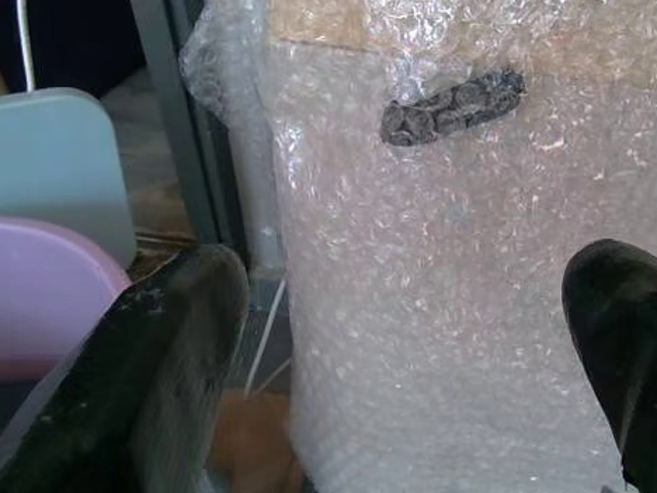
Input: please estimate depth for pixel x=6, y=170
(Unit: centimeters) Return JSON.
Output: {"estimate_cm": 49.7}
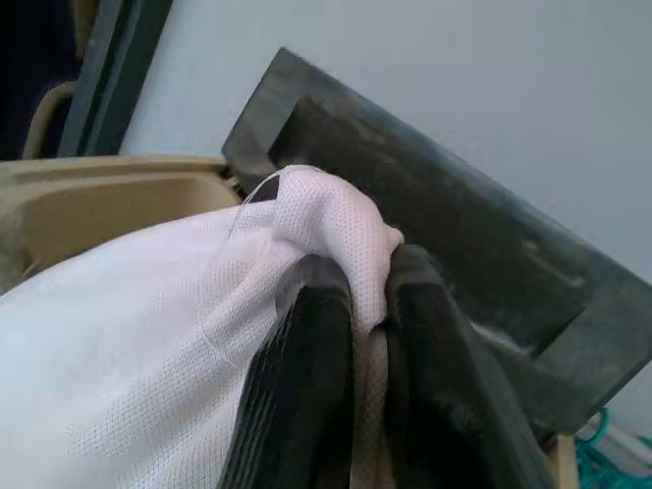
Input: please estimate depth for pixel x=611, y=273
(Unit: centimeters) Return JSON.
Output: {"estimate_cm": 31.9}
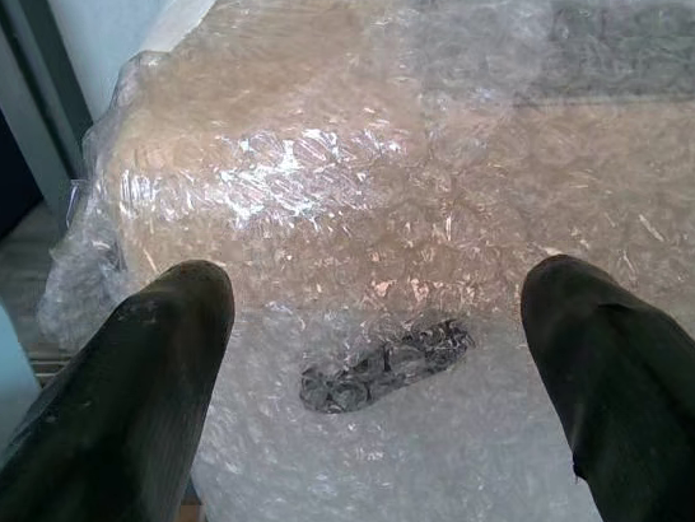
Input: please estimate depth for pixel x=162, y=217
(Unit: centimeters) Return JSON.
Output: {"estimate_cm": 14.5}
